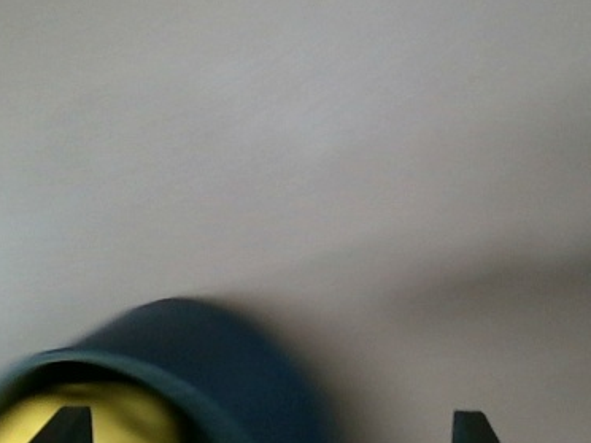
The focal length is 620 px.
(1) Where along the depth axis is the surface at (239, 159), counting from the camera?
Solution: 0.303 metres from the camera.
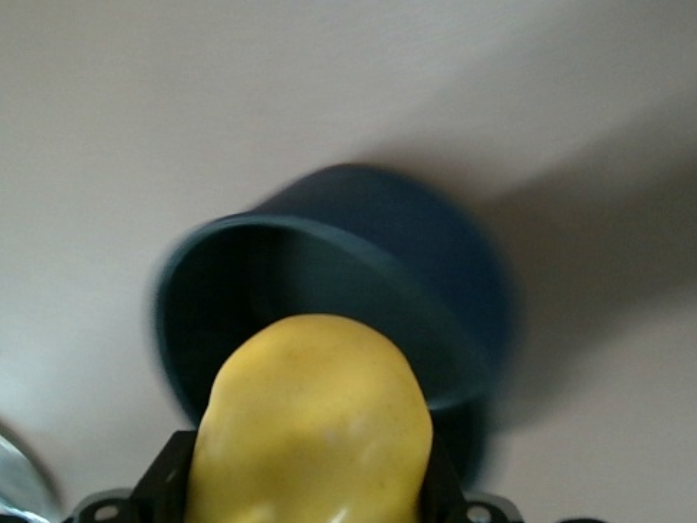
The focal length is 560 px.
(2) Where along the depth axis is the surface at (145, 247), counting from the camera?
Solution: 0.369 metres from the camera.
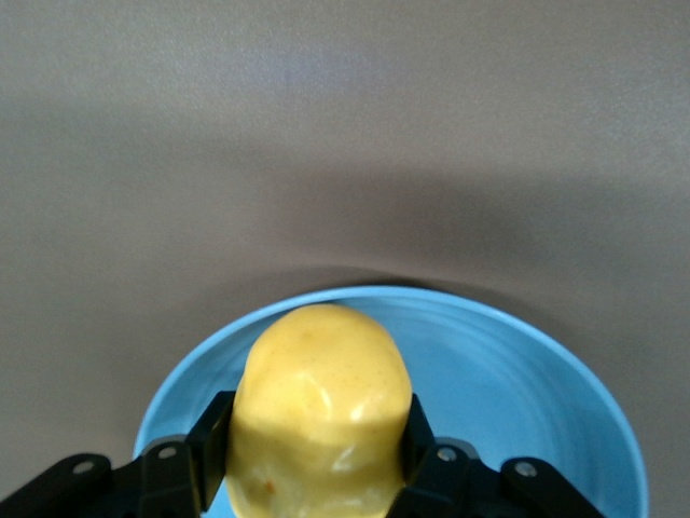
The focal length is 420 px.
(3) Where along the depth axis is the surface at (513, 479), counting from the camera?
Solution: 0.102 metres from the camera.
